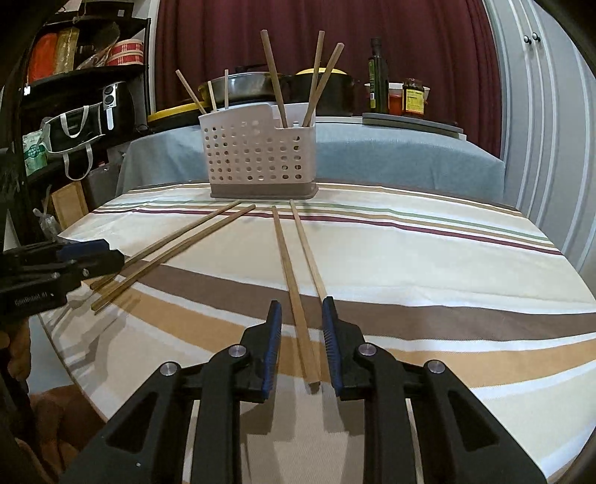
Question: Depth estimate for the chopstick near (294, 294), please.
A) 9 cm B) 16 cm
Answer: B

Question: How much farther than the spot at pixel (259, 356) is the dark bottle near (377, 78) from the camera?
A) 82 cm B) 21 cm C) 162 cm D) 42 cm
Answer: D

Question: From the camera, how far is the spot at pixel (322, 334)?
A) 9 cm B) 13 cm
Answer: B

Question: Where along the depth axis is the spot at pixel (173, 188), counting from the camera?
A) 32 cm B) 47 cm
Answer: B

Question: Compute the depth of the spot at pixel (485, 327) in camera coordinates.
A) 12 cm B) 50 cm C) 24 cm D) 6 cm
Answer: A

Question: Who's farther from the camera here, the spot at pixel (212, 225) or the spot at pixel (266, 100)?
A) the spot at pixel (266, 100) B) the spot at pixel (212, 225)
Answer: A

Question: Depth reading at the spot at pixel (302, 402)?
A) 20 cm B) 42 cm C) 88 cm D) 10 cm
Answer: D

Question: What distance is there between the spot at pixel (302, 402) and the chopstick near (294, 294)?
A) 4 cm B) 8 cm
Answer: B

